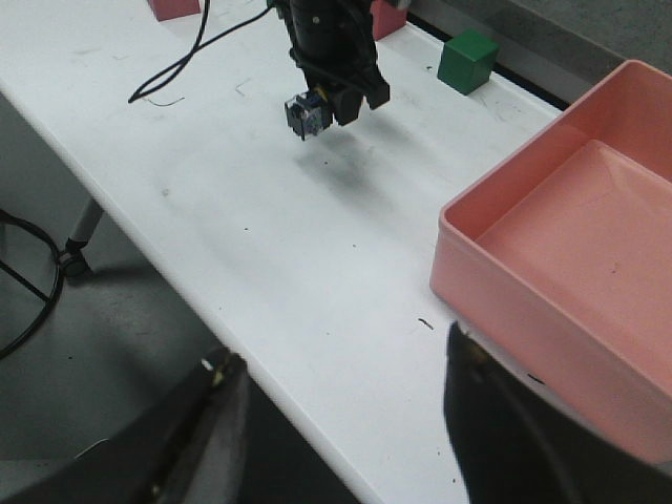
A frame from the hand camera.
the surface at [456, 119] camera range ... 617 millimetres
the surface at [630, 146] camera distance ... 572 millimetres
camera depth of the button located at [306, 112] ... 492 millimetres
the surface at [477, 83] observed depth ... 641 millimetres
the surface at [544, 340] depth (from camera) ... 389 millimetres
depth at the surface at [160, 118] ... 592 millimetres
distance from camera to the surface at [456, 368] ... 103 millimetres
line length the button located at [306, 112] to the surface at [544, 340] ... 288 millimetres
